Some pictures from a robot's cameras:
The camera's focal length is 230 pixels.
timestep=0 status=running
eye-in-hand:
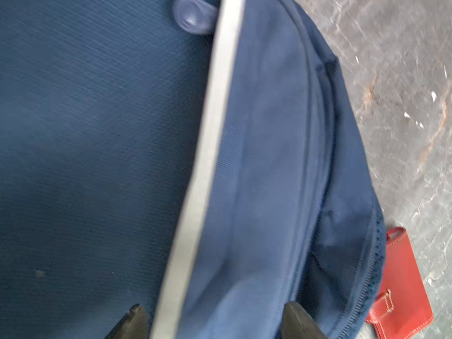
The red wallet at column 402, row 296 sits 0.256 m from the gripper's fingertips.
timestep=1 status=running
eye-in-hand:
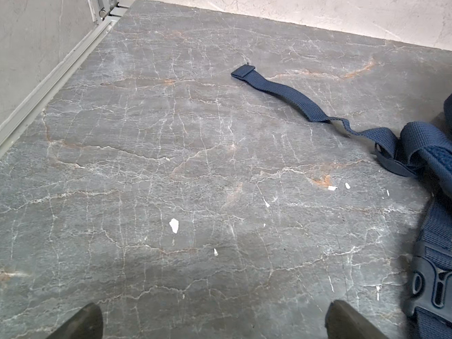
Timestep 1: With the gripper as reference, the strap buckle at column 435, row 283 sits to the right.
